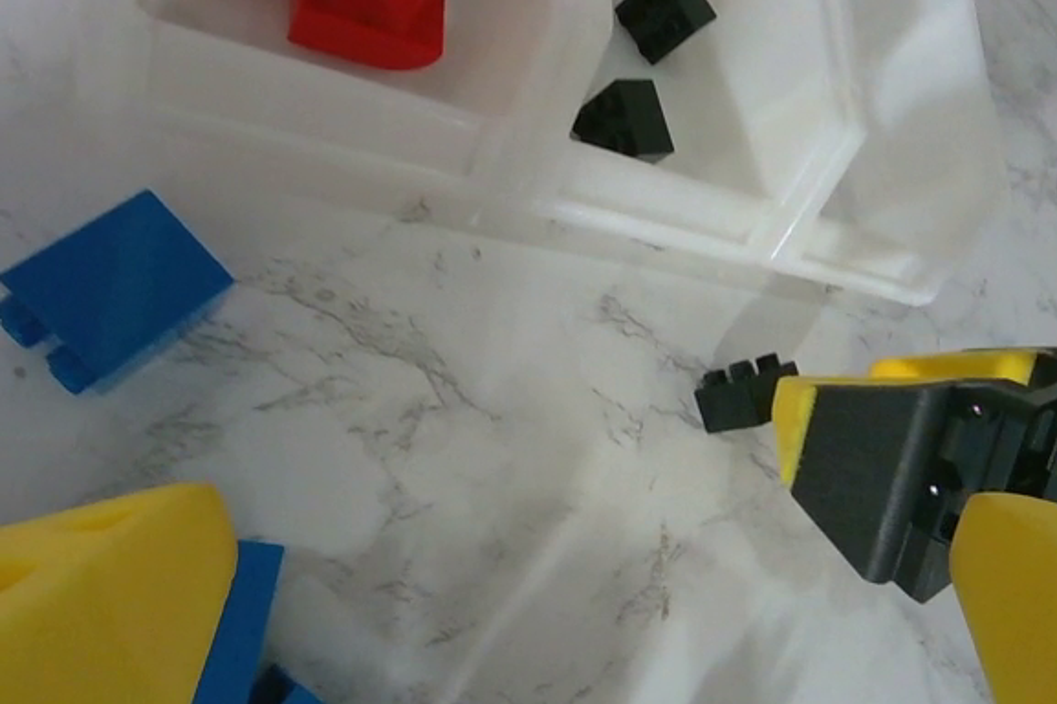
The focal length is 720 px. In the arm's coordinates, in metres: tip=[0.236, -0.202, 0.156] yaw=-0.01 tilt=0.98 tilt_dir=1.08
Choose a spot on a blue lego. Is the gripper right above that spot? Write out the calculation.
Blue lego: at (110, 290)
Where the gripper would land: (309, 524)
Offset right in the image ~ -0.061 m
Offset up in the image ~ 0.052 m
Image right, in the arm's axes = (cos(yaw), sin(yaw)) = (cos(-0.01), sin(-0.01)) = (1.000, -0.010)
Image up, in the arm's axes = (-sin(yaw), cos(yaw)) = (0.010, 1.000)
Move = offset right * image right + offset up * image up = -0.061 * (1.000, -0.010) + 0.052 * (0.010, 1.000) = (-0.060, 0.053) m
New position = tip + move = (0.236, -0.202) + (-0.060, 0.053) = (0.176, -0.149) m
Length of the move = sqrt((-0.060)**2 + 0.053**2) = 0.080 m
Lined up (within 0.02 m)? 0.080 >= 0.02, so no
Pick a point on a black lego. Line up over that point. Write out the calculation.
Black lego: at (742, 396)
Where the gripper would land: (309, 524)
Offset right in the image ~ 0.152 m
Offset up in the image ~ 0.051 m
Image right, in the arm's axes = (cos(yaw), sin(yaw)) = (cos(-0.01), sin(-0.01)) = (1.000, -0.010)
Image up, in the arm's axes = (-sin(yaw), cos(yaw)) = (0.010, 1.000)
Move = offset right * image right + offset up * image up = 0.152 * (1.000, -0.010) + 0.051 * (0.010, 1.000) = (0.153, 0.049) m
New position = tip + move = (0.236, -0.202) + (0.153, 0.049) = (0.389, -0.153) m
Length of the move = sqrt(0.153**2 + 0.049**2) = 0.161 m
Lined up before the move (within 0.02 m)? 0.161 >= 0.02, so no
